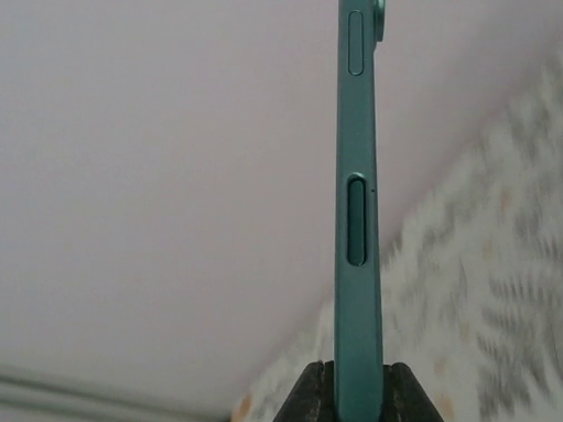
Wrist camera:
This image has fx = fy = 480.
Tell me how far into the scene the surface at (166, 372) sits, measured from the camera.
21.9 in
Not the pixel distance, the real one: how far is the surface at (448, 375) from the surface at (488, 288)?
2.6 in
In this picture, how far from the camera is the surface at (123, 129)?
14.4 in
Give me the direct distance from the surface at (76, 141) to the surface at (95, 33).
3.3 in
